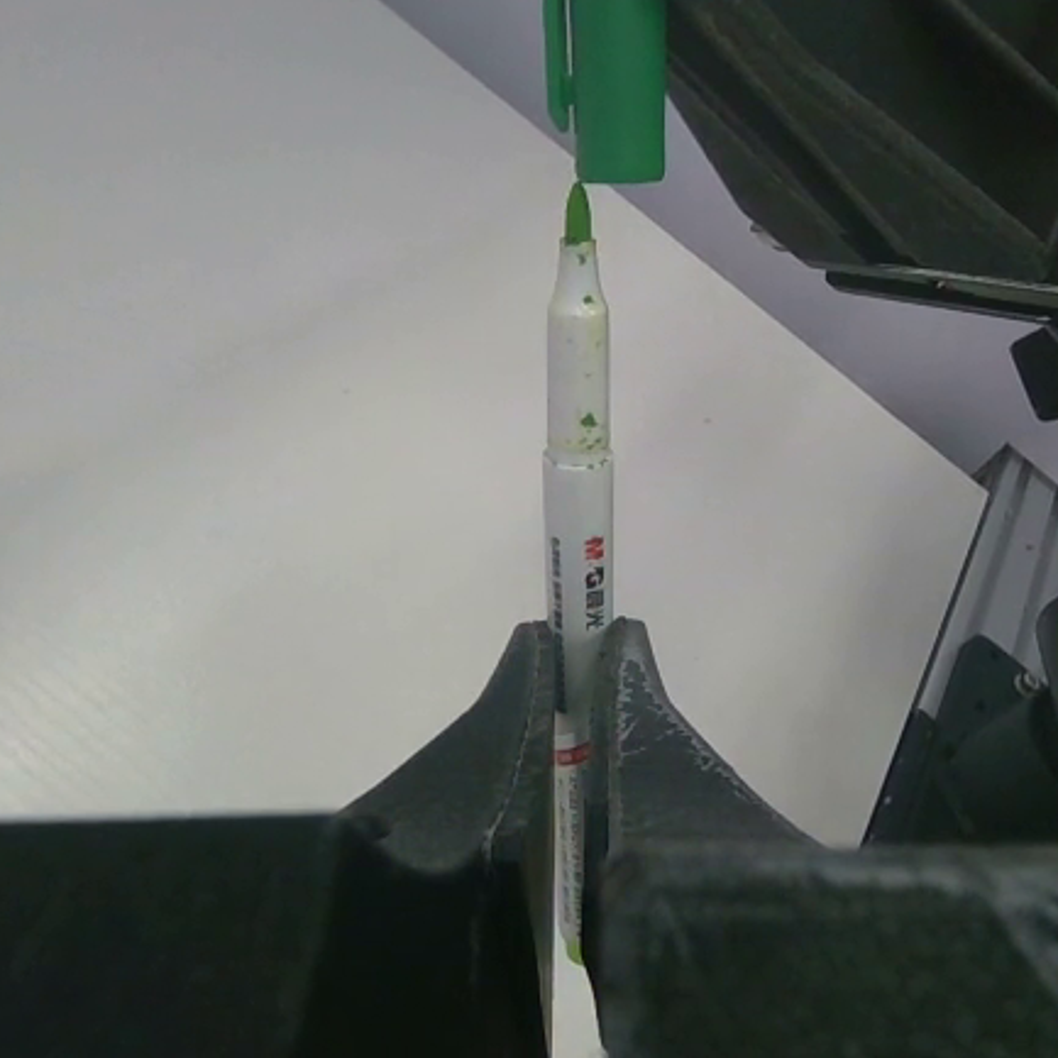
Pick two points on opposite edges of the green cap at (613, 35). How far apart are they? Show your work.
True span ~ 1.4 cm
Edges: (547, 38), (664, 33)
Span in the image = sqrt((664 - 547)**2 + (38 - 33)**2) = 117 px
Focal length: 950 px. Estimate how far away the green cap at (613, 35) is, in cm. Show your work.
Depth = focal length * true span / span in the image = 950 * 1.4 / 117 = 11.4 cm
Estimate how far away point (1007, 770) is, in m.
0.396
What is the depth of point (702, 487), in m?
0.497
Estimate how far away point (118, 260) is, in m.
0.409
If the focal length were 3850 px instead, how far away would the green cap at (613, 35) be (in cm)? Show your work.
Depth = focal length * true span / span in the image = 3850 * 1.4 / 117 = 46.1 cm
